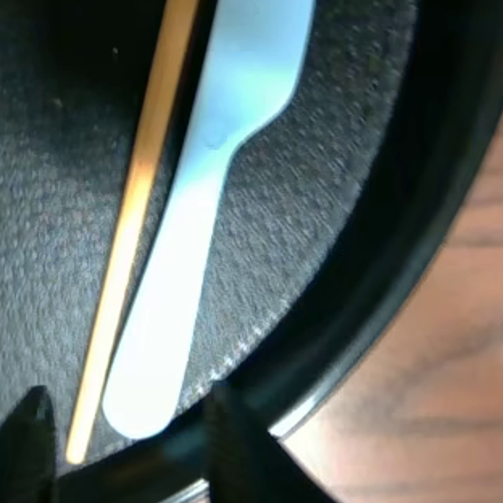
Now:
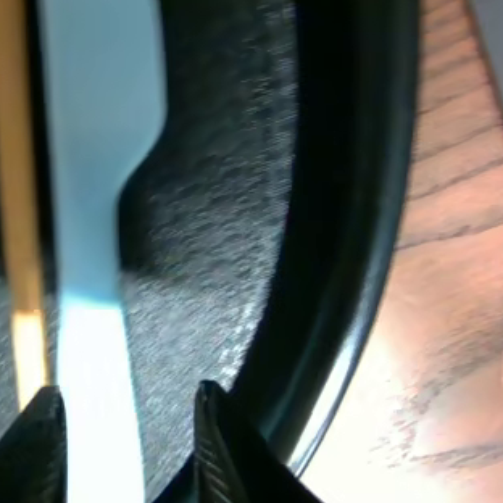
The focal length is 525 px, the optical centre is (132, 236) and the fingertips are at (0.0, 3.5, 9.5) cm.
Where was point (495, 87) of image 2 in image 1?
out of view
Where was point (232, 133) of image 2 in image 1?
[336, 119]
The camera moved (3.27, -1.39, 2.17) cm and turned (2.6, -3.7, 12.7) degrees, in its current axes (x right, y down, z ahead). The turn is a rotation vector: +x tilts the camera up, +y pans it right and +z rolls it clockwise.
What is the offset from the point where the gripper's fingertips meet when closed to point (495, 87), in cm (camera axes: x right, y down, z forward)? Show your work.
Match in image 1: out of view, so can't triangulate
Depth by eye ~ 11.1 cm
Right of the camera = (x - centre x) * depth / focal length = (495 - 132) * 11.1 / 525 = 7.7 cm
Down from the camera = (y - centre y) * depth / focal length = (87 - 236) * 11.1 / 525 = -3.2 cm
Offset = (right, down, depth) - fingertips = (7.7, -3.2, 11.1) - (0.0, 3.5, 9.5) = (7.7, -6.7, 1.6) cm
Between the fingers? no
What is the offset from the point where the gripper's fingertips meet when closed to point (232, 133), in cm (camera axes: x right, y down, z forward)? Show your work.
Match in image 1: (336, 119)
Lens distortion: small
With the camera's turn undone = (336, 119) rotated by (-2.6, 3.7, -12.7) degrees = (344, 95)
Shift in x = 344 - 232 = 112 px
Pixels from centre = 344 - 132 = 212 px
Depth = (focal length * move right - pixels from centre * move ahead) / shift = (525 * 3.27 - 212 * 2.17) / 112 = (1716.75 - 460.04) / 112 = 1256.71 / 112 = 11.2 cm
Right of the camera = (x - centre x) * depth / focal length = (232 - 132) * 11.2 / 525 = 2.1 cm
Down from the camera = (y - centre y) * depth / focal length = (133 - 236) * 11.2 / 525 = -2.2 cm
Offset = (right, down, depth) - fingertips = (2.1, -2.2, 11.2) - (0.0, 3.5, 9.5) = (2.1, -5.7, 1.7) cm
Between the fingers? no
